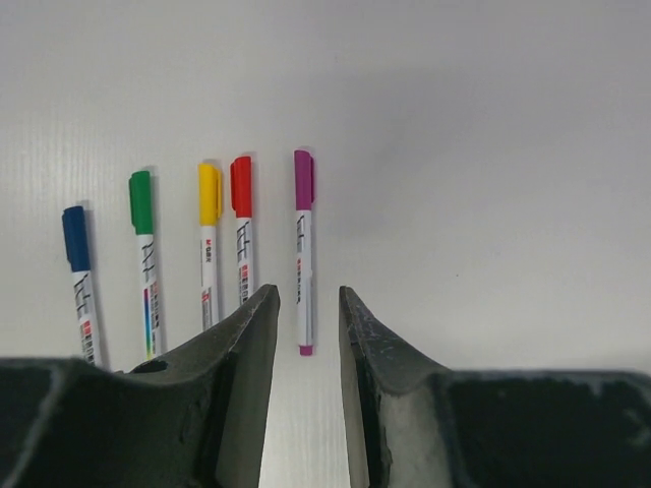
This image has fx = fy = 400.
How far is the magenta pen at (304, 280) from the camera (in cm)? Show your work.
Actual span ~ 14.1 cm
Edges: (304, 149), (304, 355)
Span in pixels = 355 - 149 = 206 px
Depth = focal length * actual span / span in pixels = 400 * 14.1 / 206 = 27.4 cm
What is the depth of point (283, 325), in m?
0.275
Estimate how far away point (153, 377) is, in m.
0.067
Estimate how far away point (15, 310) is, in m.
0.251
